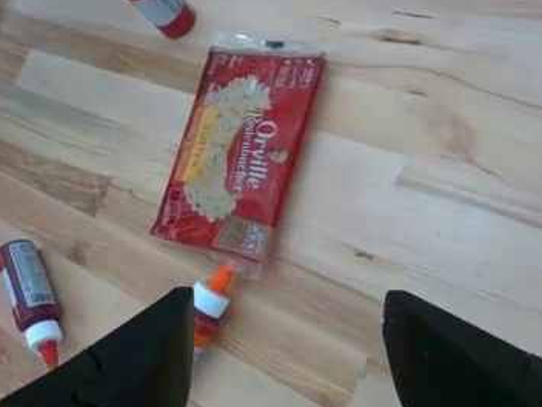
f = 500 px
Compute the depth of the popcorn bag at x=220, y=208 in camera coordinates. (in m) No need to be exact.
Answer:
The distance between the lens and the popcorn bag at x=220, y=208 is 0.38 metres.
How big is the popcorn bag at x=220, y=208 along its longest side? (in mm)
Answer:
The object referred to as the popcorn bag at x=220, y=208 is roughly 173 millimetres long.
